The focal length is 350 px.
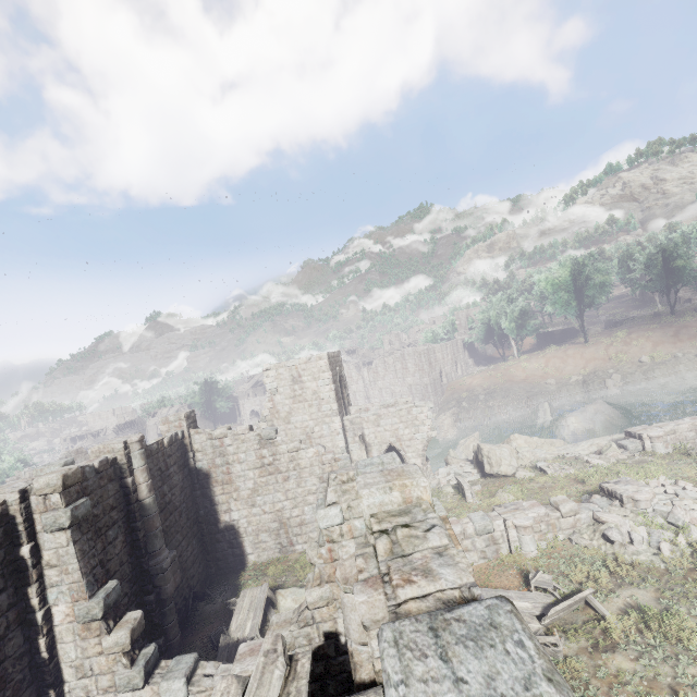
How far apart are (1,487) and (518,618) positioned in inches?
505

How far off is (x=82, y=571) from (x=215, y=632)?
6641mm

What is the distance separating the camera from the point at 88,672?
28.9 ft

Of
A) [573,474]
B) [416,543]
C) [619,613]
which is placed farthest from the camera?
[573,474]

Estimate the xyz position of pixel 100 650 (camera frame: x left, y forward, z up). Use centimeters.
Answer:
(629, 884, -767)

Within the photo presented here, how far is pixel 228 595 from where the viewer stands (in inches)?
633

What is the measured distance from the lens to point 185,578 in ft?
51.2

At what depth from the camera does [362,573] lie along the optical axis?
4.24 meters

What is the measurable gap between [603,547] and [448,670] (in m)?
14.9

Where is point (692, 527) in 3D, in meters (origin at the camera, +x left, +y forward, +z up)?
(-11.62, 11.78, -6.06)

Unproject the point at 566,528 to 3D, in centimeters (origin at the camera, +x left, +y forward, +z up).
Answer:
(-852, 1360, -703)

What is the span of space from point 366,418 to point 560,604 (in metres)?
14.8

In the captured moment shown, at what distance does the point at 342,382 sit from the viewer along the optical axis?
2655cm

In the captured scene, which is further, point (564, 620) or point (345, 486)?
point (564, 620)

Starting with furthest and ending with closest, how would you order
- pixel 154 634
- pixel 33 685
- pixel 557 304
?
pixel 557 304, pixel 154 634, pixel 33 685

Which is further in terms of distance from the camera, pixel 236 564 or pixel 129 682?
pixel 236 564

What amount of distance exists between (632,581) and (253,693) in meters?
12.6

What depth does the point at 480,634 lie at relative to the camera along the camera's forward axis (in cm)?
176

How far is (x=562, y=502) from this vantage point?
45.3 ft

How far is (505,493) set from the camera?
1750 centimetres

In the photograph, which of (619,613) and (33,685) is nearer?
(33,685)

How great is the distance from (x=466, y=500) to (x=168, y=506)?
571 inches

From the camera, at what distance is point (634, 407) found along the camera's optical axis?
34375 mm
